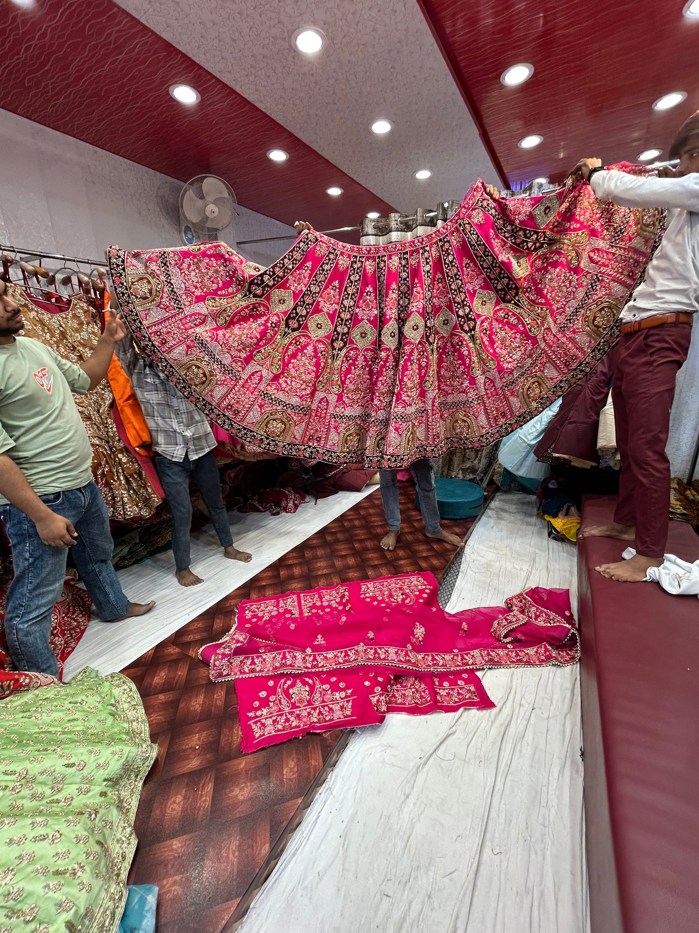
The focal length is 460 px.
Okay, the teal round cushion versus the maroon trousers: which one's closer to the camera? Reply in plain English.
Answer: The maroon trousers sits closer.
Kindly provide the distance between the teal round cushion located at [457, 498] and the orange fabric garment located at [128, 404]. Give it in feet. Round it. Reply in plain English.
Answer: They're about 7 ft apart.
What would a ruler say the maroon trousers is, lengthwise, in feet? Round it. Reply in plain English.
Answer: It's about 3 ft long.
How long is the orange fabric garment located at [128, 404] physically, in feet? Round it. Reply in plain English.
Answer: About 3 ft.
